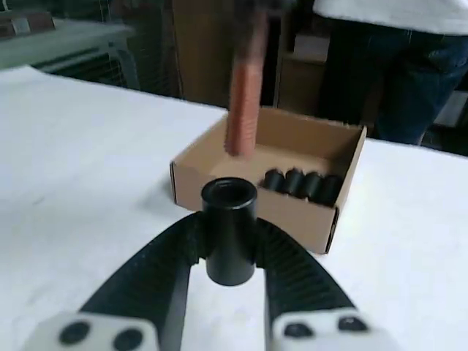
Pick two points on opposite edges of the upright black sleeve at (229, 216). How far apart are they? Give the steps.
True size ~ 4.5 cm
Edge pixels: (229, 177), (229, 286)
Size in the image = 286 - 177 = 109 px
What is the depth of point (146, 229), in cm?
30.2
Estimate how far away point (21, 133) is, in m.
0.45
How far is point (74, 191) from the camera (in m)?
0.34
